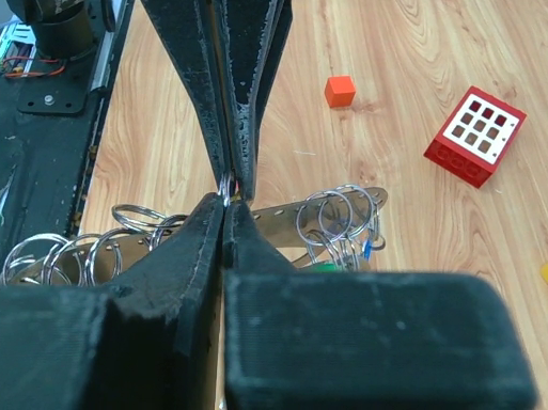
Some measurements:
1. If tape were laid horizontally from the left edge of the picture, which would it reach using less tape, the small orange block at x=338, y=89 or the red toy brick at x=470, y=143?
The small orange block
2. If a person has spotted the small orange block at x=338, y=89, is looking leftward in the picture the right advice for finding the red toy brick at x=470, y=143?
No
